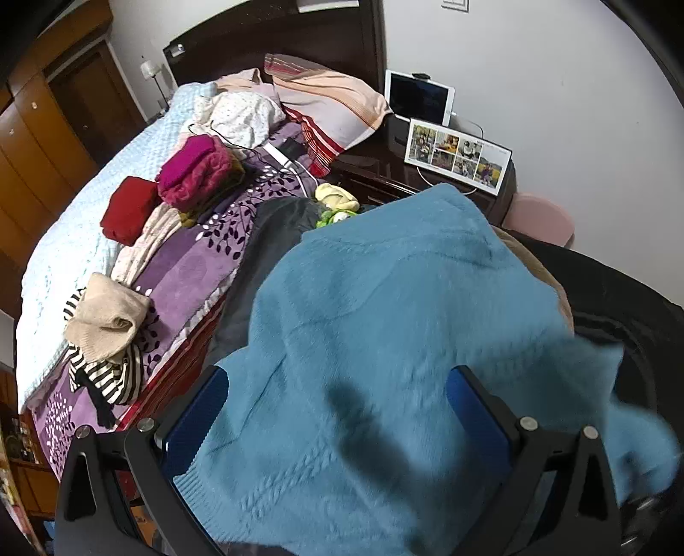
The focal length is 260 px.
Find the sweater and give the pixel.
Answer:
(384,342)

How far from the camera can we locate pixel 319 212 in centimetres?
37.3

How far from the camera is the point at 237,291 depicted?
0.353 metres

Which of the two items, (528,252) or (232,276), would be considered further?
(232,276)

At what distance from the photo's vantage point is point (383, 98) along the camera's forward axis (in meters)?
0.670

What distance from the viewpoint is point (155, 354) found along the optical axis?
593 mm

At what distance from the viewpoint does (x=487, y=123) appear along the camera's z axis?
25.54 inches

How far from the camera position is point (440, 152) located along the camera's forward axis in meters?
0.612

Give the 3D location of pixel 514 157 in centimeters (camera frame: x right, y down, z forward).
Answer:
(62.0, -47.6, 68.0)

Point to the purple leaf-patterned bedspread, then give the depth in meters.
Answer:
[188, 273], 0.669 meters

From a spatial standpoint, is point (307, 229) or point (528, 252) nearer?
point (528, 252)

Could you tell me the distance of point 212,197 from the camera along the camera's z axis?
0.714m

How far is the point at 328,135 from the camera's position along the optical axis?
2.434 feet

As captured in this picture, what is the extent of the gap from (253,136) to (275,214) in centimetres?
71.9

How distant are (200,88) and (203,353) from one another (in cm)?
121.8

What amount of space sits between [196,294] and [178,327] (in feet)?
0.356

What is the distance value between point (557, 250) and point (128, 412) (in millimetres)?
1095

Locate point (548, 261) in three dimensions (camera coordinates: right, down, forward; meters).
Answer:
(0.332, -0.049, 0.316)

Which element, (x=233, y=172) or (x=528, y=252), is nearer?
(x=528, y=252)
